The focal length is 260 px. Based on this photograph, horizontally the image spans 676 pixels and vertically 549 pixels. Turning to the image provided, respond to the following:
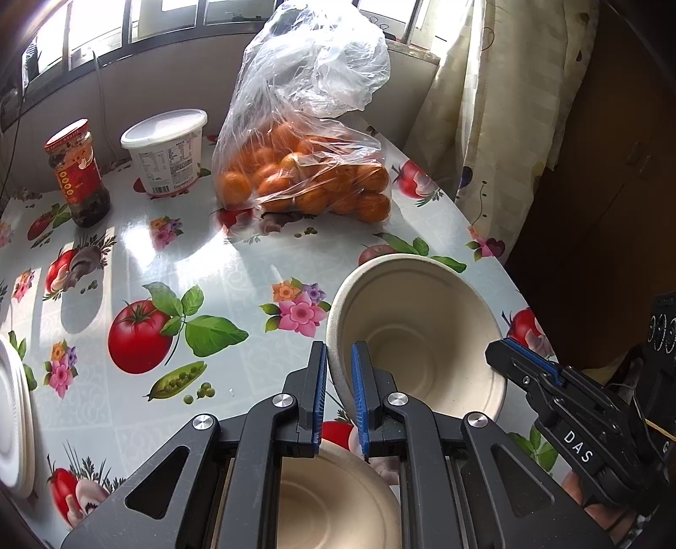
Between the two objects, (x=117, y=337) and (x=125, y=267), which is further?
(x=125, y=267)

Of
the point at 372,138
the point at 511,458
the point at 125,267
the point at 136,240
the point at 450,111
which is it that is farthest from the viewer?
the point at 450,111

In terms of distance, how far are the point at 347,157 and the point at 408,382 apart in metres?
0.228

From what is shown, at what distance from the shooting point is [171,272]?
8.31 inches

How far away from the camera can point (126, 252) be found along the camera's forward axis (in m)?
0.212

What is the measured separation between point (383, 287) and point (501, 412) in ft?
0.570

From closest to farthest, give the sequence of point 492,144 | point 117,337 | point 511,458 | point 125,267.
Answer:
point 511,458, point 117,337, point 125,267, point 492,144

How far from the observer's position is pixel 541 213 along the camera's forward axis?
645mm

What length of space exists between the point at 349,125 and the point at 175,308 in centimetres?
40.6

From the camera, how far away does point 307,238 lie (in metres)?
0.267

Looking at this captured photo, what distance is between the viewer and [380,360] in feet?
0.578

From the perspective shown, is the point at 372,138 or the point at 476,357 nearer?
the point at 476,357

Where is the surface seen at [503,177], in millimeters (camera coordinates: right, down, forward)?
(288, -184, 352)

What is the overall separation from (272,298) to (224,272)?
53 millimetres

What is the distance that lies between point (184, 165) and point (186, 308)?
0.625ft

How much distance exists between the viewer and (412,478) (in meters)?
0.049

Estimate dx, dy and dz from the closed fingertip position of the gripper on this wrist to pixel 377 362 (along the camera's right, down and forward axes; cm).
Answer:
(2.9, 2.0, 4.4)

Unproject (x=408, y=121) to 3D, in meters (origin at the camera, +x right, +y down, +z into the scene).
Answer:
(0.177, -0.399, 0.530)

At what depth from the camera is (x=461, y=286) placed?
0.571ft

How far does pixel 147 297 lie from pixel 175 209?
0.125m

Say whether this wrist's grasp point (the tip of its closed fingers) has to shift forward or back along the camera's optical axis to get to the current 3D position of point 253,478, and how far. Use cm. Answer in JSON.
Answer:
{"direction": "back", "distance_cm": 8.3}

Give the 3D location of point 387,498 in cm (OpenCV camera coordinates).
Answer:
(2.6, 10.7, 9.5)

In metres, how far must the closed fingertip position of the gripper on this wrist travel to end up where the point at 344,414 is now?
0.073

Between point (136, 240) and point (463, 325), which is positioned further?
point (136, 240)

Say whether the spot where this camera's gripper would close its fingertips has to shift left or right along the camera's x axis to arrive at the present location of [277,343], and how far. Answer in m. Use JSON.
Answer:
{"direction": "left", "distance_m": 0.046}

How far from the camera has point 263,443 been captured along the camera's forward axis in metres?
0.060

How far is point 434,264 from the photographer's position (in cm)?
17.4
